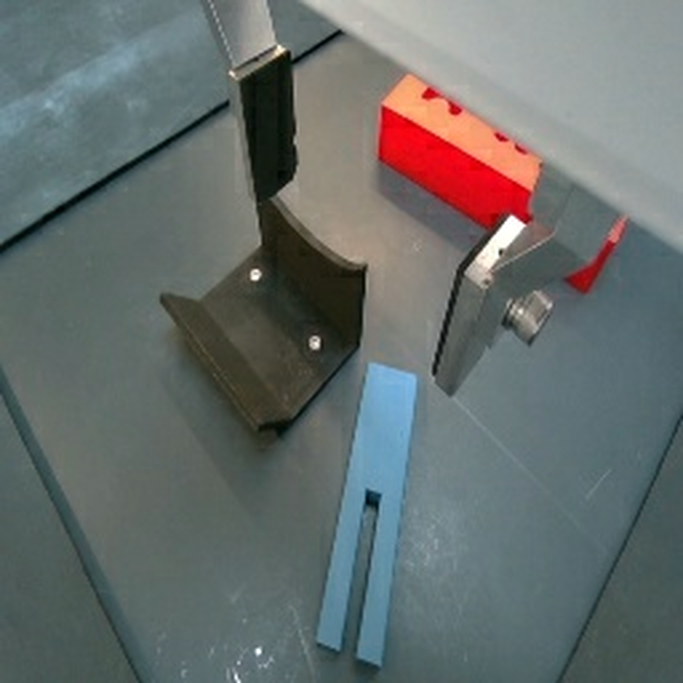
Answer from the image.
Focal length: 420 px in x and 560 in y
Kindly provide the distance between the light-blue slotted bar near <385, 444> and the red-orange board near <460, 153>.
around 0.221 metres
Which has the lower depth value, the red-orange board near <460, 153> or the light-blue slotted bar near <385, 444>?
the light-blue slotted bar
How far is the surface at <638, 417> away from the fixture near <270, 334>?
around 0.294 metres
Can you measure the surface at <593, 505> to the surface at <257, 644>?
around 0.239 metres
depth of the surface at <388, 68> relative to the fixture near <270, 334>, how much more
around 0.186 metres
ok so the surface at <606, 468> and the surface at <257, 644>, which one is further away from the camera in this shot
the surface at <606, 468>
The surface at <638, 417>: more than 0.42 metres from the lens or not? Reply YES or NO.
NO
